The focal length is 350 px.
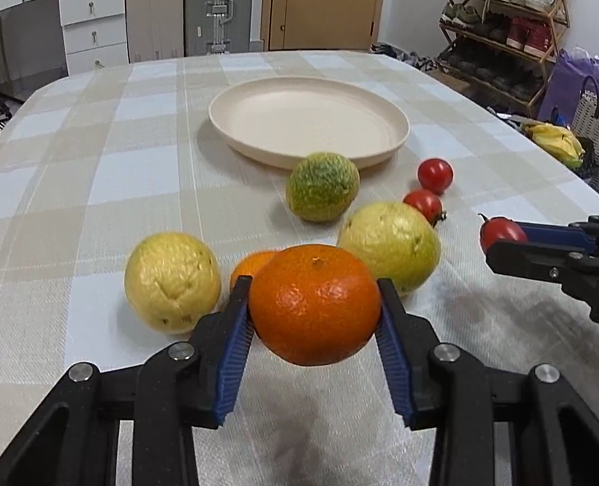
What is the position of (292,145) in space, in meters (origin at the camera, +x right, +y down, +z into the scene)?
(-0.007, -0.089, 0.308)

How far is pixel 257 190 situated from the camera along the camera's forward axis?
26.1 cm

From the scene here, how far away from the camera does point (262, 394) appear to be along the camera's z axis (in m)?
0.150

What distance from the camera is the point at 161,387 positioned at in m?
0.067

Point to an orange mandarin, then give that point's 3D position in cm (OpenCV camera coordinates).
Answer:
(315, 301), at (0.4, 1.6, 9.5)

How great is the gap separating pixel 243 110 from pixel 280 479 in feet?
1.105

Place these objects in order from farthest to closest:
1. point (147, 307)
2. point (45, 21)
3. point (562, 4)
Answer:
point (45, 21)
point (562, 4)
point (147, 307)

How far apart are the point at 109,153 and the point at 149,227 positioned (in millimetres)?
122

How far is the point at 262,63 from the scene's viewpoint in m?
0.513

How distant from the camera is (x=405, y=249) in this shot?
0.530ft

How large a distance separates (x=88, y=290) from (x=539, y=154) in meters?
0.496

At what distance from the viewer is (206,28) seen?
1.493 metres

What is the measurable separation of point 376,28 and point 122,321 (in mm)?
2976

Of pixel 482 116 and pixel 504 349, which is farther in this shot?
pixel 482 116

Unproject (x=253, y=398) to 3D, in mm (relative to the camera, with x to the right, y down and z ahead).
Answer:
(-22, 73, 148)

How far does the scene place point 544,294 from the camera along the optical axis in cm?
19.7

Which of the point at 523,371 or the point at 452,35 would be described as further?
the point at 452,35

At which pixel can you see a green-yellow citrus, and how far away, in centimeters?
[321, 187], 21.4 centimeters

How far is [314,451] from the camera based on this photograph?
13.2cm

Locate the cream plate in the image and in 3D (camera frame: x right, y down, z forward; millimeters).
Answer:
(309, 121), at (10, -127, 347)
